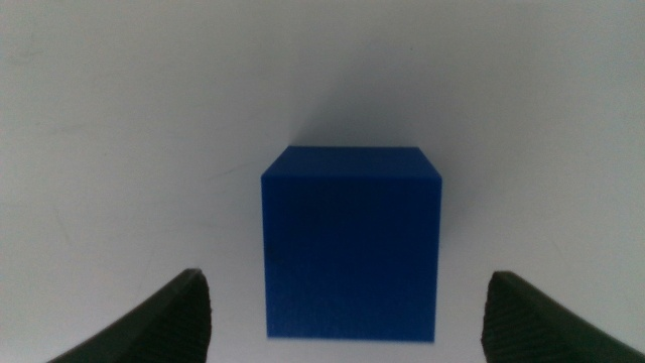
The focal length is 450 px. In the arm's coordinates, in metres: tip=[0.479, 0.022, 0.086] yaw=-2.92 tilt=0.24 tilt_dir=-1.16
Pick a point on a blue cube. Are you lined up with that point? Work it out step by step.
Blue cube: at (353, 197)
Going straight down, the gripper lands at: (344, 293)
Offset right in the picture ≈ 0.002 m
Offset up in the picture ≈ 0.028 m
Picture right, in the arm's axes = (cos(yaw), sin(yaw)) = (cos(-2.92), sin(-2.92)) = (-0.976, -0.220)
Picture up, in the arm's axes = (-sin(yaw), cos(yaw)) = (0.220, -0.976)
Move = offset right * picture right + offset up * picture up = 0.002 * (-0.976, -0.220) + 0.028 * (0.220, -0.976) = (0.004, -0.028) m
New position = tip + move = (0.479, 0.022) + (0.004, -0.028) = (0.483, -0.006) m
Length of the move = sqrt(0.004^2 + (-0.028)^2) = 0.028 m
Lined up (within 0.02 m)? 0.028 >= 0.02, so no
